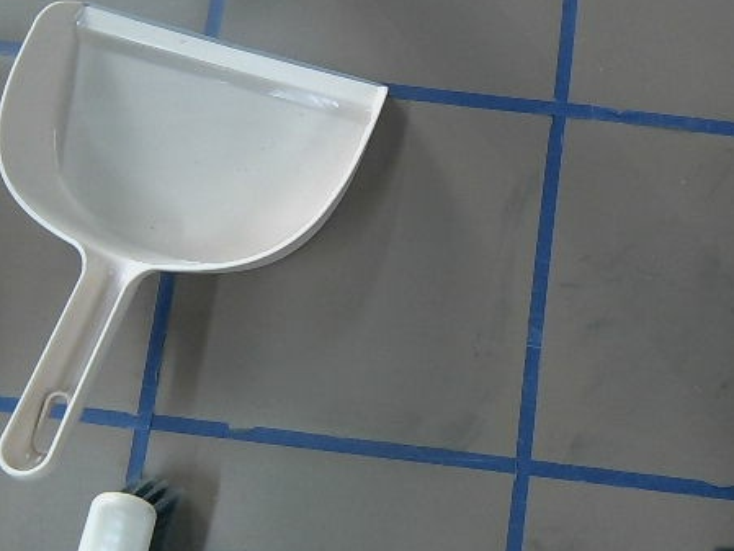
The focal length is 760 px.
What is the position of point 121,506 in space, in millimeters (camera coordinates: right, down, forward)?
(-138, 131, 437)

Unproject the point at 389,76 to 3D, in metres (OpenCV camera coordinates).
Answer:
(0.016, -0.135, 0.513)

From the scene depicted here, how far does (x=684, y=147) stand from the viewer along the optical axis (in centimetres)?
49.0

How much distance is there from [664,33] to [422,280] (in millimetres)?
236

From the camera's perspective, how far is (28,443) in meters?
0.45

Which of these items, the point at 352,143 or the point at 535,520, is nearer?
the point at 535,520

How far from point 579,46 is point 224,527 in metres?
0.39

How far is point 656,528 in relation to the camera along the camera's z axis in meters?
0.46

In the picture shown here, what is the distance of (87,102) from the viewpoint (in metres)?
0.53

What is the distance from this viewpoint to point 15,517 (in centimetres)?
49.5

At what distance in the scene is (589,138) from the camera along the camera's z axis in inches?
19.55

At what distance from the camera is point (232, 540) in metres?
0.48

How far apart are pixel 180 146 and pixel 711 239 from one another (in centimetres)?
35.7

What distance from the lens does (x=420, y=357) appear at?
1.598 ft

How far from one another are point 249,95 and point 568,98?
214 millimetres

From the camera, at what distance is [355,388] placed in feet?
1.60

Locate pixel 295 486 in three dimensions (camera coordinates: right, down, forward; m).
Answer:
(-0.045, 0.134, 0.483)

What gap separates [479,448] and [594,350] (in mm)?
97

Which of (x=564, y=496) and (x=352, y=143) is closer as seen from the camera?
(x=564, y=496)

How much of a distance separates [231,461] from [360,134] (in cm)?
22.8
